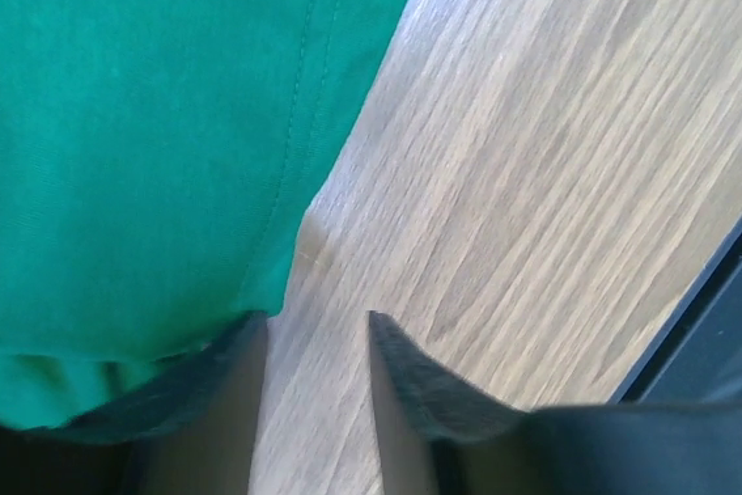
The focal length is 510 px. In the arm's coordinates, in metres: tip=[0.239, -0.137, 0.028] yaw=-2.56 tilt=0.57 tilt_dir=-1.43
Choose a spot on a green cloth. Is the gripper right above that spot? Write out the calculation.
Green cloth: at (113, 140)
Going straight down, the gripper lands at: (304, 294)
Offset right in the picture ≈ -0.047 m
Offset up in the picture ≈ 0.055 m
Picture right, in the arm's axes = (cos(yaw), sin(yaw)) = (cos(-2.56), sin(-2.56)) = (-0.836, -0.549)
Picture up, in the arm's axes = (-sin(yaw), cos(yaw)) = (0.549, -0.836)
Move = offset right × picture right + offset up × picture up = -0.047 × (-0.836, -0.549) + 0.055 × (0.549, -0.836) = (0.069, -0.020) m
New position = tip + move = (0.239, -0.137) + (0.069, -0.020) = (0.308, -0.157) m
Distance to move = √(0.069² + (-0.020)²) = 0.072 m
Lined up (within 0.02 m)? 0.072 ≥ 0.02, so no
